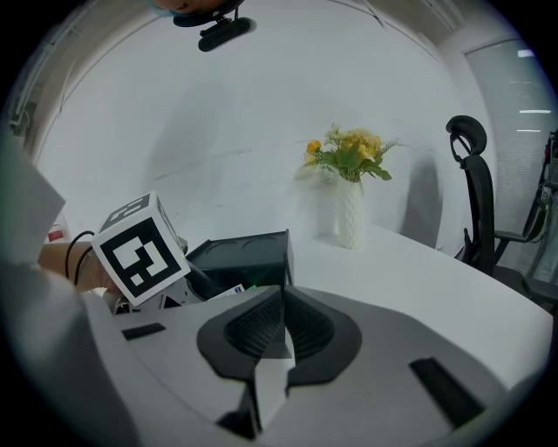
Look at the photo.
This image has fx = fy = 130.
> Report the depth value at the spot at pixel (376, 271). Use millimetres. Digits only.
231
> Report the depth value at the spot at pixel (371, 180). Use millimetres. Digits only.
424
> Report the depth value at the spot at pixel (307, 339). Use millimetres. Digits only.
72
